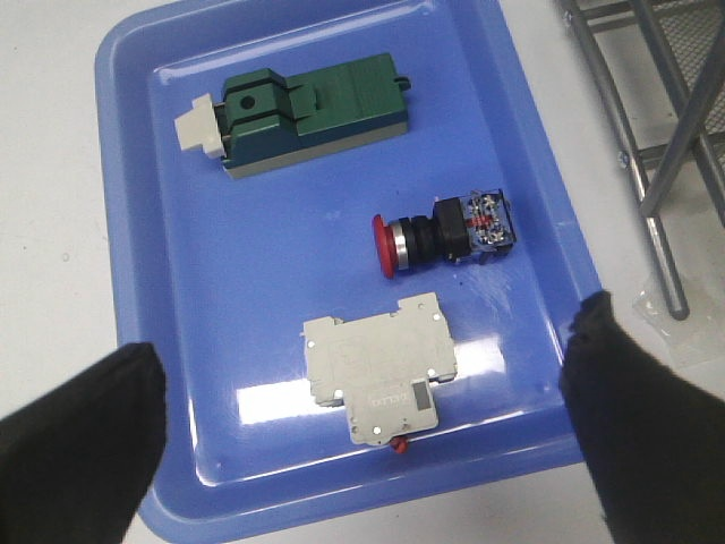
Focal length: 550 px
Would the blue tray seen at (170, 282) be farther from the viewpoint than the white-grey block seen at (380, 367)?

yes

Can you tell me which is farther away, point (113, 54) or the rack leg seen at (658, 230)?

point (113, 54)

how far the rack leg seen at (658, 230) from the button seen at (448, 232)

4.7 inches

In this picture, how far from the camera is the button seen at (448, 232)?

12.0 inches

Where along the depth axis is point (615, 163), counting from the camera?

13.6 inches

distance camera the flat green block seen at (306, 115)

13.0 inches

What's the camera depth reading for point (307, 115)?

13.0 inches

